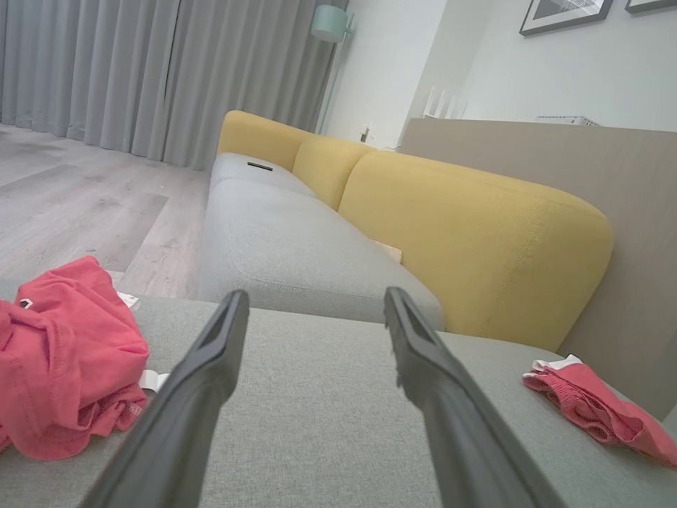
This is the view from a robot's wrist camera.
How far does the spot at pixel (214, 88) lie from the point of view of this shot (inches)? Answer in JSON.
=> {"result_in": 131.9}
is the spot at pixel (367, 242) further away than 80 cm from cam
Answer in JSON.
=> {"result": true}
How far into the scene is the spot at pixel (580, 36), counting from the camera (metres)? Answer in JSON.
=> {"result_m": 1.413}
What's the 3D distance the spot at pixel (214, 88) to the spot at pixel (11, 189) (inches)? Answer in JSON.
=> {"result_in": 89.7}
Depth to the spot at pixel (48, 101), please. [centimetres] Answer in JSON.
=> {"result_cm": 292.5}
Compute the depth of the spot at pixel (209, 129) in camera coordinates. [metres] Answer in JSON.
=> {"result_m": 3.460}
